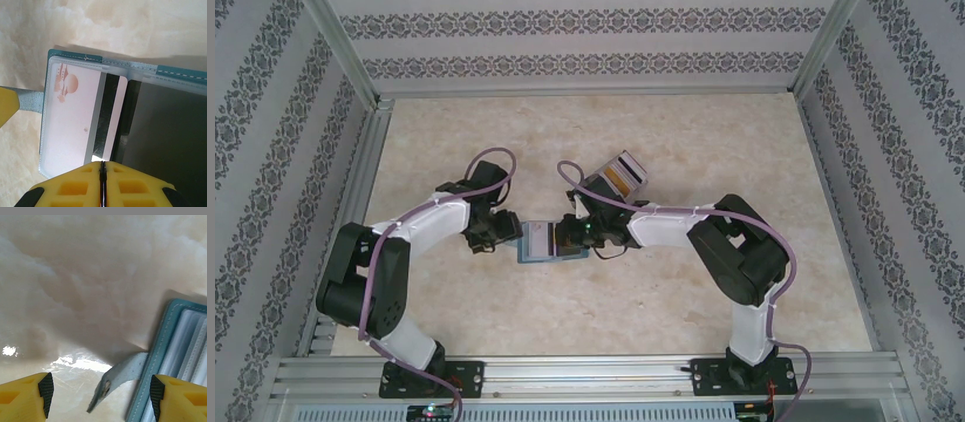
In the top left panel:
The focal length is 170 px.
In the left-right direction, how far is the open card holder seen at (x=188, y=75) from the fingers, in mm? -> right 39 millimetres
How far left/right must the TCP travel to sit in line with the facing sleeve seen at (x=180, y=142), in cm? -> right 3.5 centimetres
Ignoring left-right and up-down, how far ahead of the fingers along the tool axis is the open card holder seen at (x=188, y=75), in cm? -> around 0.7 centimetres
